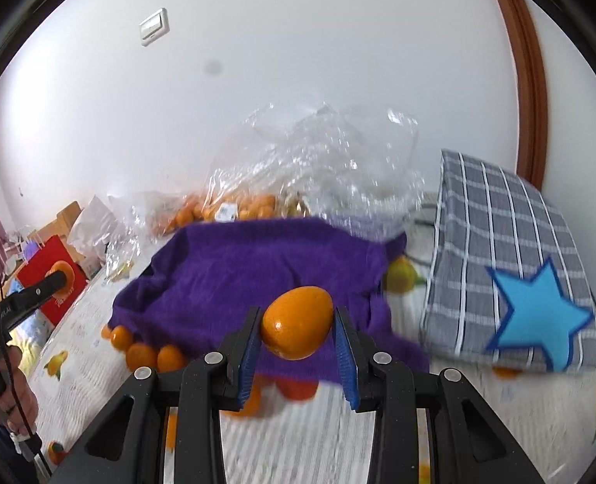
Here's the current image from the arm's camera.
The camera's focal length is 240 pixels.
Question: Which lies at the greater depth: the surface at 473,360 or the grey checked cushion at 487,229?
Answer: The grey checked cushion at 487,229

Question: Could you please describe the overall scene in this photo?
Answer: A black gripper holds a glossy orange, rounded object above a table with a pale patterned covering. Behind it are a purple cloth, clear plastic bags and several small orange fruits, with a plain pale wall in the background. Another gripper and part of a person's hand can be seen at the left.

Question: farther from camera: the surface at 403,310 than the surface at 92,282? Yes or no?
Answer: No

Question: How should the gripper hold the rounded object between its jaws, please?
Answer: Gently, without squeezing hard.

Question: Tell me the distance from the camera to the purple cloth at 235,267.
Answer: 0.331 metres

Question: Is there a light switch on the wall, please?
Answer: Yes, there appears to be a white switch on the wall.

